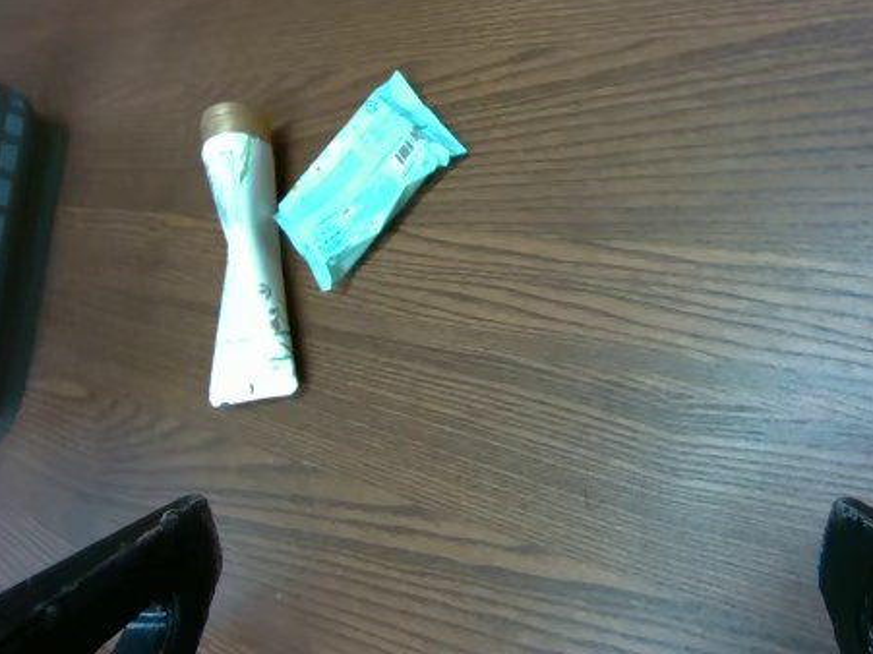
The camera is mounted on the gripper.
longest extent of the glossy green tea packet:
0.13 m.
